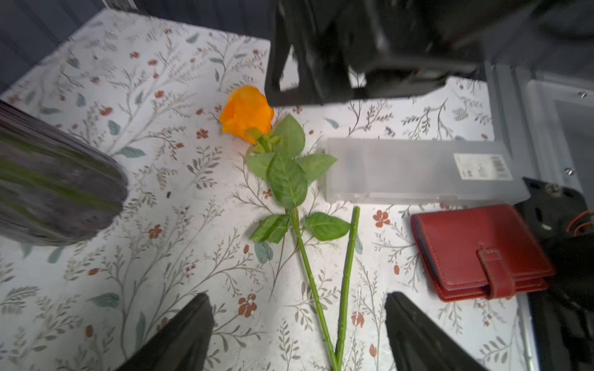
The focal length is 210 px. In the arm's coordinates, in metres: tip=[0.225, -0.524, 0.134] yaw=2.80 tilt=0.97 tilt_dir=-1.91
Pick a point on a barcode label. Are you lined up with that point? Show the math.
Barcode label: at (482, 165)
Where the gripper would land if lowered straight down: (298, 305)
Error right in the picture ≈ 0.201 m
Error up in the picture ≈ 0.124 m
Picture right, in the arm's axes = (cos(yaw), sin(yaw)) = (cos(2.80), sin(2.80)) = (-0.942, 0.335)
Picture up, in the arm's axes = (-sin(yaw), cos(yaw)) = (-0.335, -0.942)
Move = error right × picture right + error up × picture up = 0.201 × (-0.942, 0.335) + 0.124 × (-0.335, -0.942) = (-0.231, -0.049) m
Target = tip + move = (0.225, -0.524) + (-0.231, -0.049) = (-0.006, -0.573) m
Distance to move = √((-0.231)² + (-0.049)²) = 0.236 m
Lined up (within 0.02 m)? 0.236 ≥ 0.02, so no
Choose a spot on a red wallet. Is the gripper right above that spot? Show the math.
Red wallet: at (479, 250)
Where the gripper would land if lowered straight down: (298, 305)
Error right in the picture ≈ 0.167 m
Error up in the picture ≈ 0.040 m
Picture right, in the arm's axes = (cos(yaw), sin(yaw)) = (cos(2.80), sin(2.80)) = (-0.942, 0.335)
Picture up, in the arm's axes = (-sin(yaw), cos(yaw)) = (-0.335, -0.942)
Move = error right × picture right + error up × picture up = 0.167 × (-0.942, 0.335) + 0.040 × (-0.335, -0.942) = (-0.171, 0.018) m
Target = tip + move = (0.225, -0.524) + (-0.171, 0.018) = (0.054, -0.506) m
Distance to move = √((-0.171)² + 0.018²) = 0.172 m
Lined up (within 0.02 m)? 0.172 ≥ 0.02, so no
